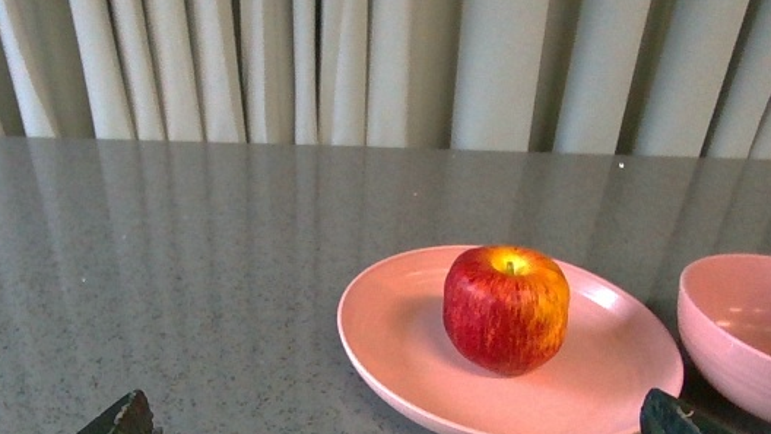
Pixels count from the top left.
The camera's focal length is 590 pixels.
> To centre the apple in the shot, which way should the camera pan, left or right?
right
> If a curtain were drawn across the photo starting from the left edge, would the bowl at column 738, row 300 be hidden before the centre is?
no
